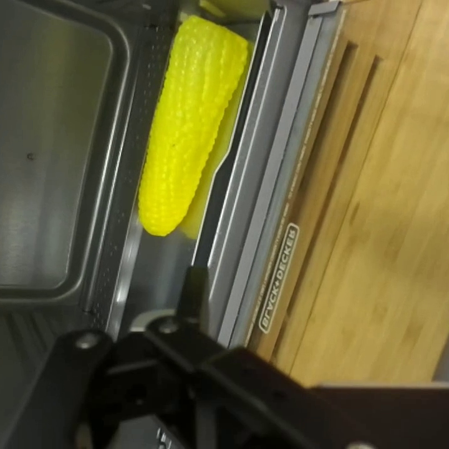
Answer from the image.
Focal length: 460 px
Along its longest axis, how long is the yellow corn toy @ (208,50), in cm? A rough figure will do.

15 centimetres

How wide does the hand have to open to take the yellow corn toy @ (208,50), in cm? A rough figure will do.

5 centimetres

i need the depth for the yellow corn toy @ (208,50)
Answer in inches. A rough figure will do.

12 inches

